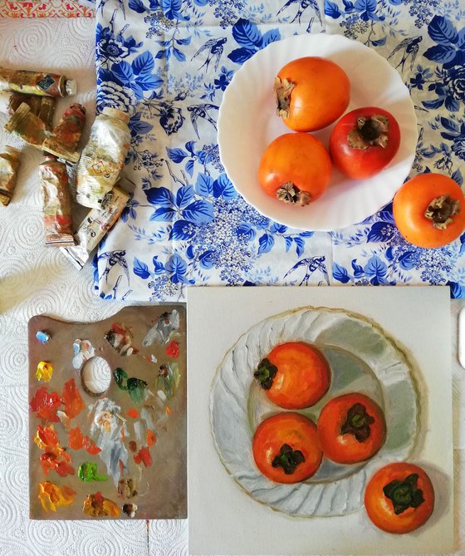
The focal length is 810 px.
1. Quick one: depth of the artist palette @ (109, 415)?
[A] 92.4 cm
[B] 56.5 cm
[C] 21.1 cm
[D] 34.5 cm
[A] 92.4 cm
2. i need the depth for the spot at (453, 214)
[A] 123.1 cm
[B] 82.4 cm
[B] 82.4 cm
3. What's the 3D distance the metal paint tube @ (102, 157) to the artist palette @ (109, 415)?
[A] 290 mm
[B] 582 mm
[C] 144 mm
[A] 290 mm
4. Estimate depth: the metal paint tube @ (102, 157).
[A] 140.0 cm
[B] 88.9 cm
[B] 88.9 cm
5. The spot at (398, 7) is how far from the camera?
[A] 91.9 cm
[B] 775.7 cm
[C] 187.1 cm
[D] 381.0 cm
[A] 91.9 cm
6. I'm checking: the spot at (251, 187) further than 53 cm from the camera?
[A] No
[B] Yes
[B] Yes
